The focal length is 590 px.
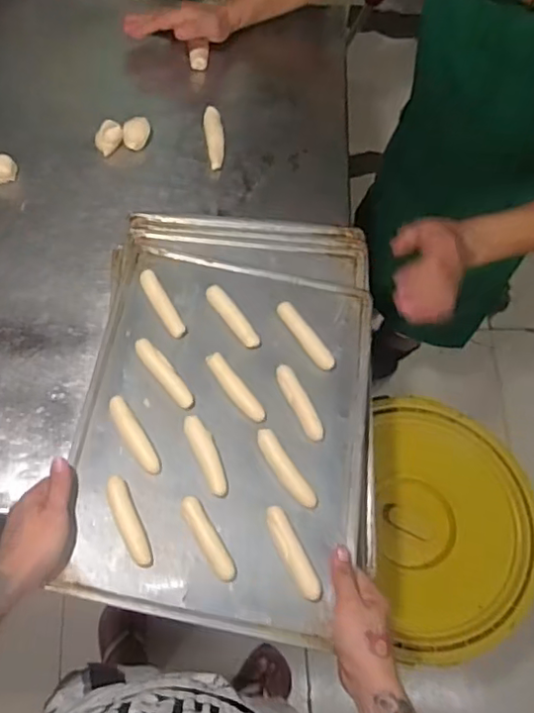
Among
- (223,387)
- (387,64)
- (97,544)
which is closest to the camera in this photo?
(97,544)

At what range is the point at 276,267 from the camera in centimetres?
82.1

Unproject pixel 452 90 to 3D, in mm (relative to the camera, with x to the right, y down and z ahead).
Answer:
(242, -357, 865)

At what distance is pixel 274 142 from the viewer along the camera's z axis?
91.4 cm

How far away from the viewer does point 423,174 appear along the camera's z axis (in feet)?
3.187

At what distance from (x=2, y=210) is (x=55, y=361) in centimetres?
25.2

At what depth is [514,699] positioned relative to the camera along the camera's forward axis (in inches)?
58.49

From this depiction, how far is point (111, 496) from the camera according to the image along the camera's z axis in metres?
0.606

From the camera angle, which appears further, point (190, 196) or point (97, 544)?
point (190, 196)

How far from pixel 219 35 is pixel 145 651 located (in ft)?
4.123

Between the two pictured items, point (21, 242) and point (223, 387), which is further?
point (21, 242)

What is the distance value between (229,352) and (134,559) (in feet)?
0.908

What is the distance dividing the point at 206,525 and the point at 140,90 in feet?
2.186

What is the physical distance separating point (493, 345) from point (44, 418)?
137.1cm

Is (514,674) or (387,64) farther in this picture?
(387,64)

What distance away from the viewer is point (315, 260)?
2.744ft

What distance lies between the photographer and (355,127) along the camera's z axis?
2.118 m

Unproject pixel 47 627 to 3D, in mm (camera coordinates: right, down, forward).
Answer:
(-535, 662, 1338)

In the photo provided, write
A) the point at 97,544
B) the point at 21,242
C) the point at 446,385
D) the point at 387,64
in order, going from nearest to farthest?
the point at 97,544
the point at 21,242
the point at 446,385
the point at 387,64

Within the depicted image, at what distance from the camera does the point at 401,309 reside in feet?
2.315

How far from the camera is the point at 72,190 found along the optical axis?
840 millimetres

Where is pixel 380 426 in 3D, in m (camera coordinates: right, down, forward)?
(0.195, 0.128, 1.093)

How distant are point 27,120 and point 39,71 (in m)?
0.088
